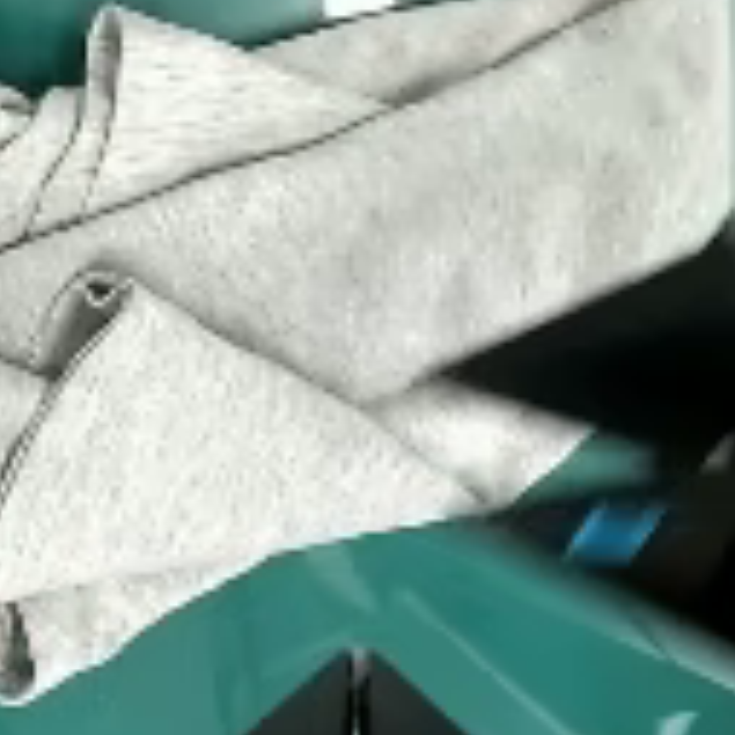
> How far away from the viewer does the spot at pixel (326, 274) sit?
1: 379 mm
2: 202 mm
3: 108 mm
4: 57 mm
1
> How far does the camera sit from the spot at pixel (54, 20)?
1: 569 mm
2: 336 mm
2
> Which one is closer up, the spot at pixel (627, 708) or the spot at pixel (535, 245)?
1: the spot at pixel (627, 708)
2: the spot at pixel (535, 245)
2
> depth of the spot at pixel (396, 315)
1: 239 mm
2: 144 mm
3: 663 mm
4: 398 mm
4
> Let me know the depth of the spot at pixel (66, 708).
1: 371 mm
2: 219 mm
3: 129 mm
1
